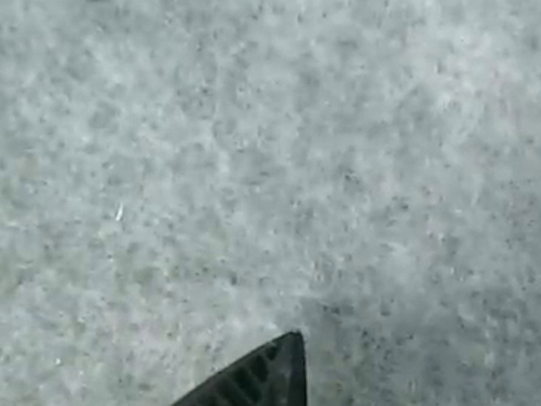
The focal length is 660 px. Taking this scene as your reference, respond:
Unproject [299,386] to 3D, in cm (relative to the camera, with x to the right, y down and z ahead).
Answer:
(0.5, 3.3, 11.9)

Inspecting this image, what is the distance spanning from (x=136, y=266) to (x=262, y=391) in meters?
0.039

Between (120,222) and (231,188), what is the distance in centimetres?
2.2

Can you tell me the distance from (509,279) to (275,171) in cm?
5.2

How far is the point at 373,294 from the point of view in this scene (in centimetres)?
13.1

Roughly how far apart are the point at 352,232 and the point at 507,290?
1.34 inches

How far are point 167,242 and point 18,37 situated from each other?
0.047m

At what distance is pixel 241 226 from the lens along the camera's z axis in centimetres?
13.3

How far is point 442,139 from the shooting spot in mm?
132

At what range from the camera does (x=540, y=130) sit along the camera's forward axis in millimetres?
131

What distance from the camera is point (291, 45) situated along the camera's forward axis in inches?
5.25

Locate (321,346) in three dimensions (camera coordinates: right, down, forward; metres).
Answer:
(0.010, 0.029, 0.131)

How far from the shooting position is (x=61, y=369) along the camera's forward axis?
0.133 m

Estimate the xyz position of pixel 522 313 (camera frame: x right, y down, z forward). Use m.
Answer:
(0.051, 0.023, 0.130)

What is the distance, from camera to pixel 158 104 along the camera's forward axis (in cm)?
13.4

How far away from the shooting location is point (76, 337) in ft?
0.437

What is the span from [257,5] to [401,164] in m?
0.041

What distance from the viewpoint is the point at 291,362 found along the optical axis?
0.116 metres
